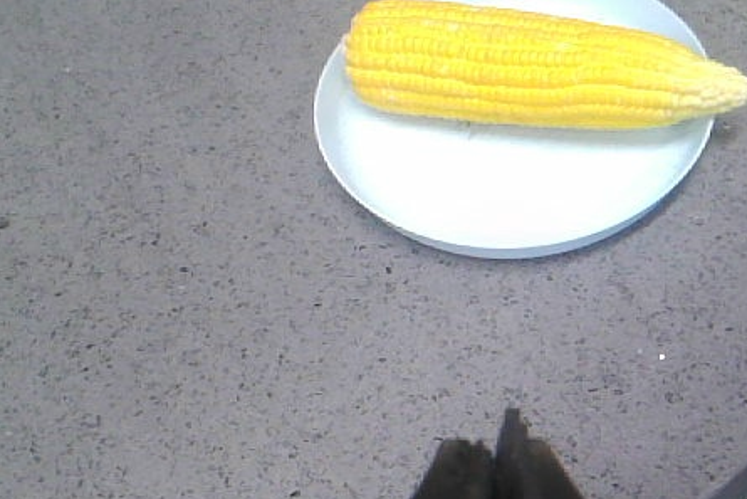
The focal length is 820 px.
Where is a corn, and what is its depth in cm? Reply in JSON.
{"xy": [423, 57], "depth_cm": 35.9}
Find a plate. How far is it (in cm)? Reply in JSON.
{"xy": [472, 189], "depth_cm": 36.8}
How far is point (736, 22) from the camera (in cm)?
42.6
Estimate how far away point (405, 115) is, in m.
0.40
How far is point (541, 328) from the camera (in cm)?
33.2
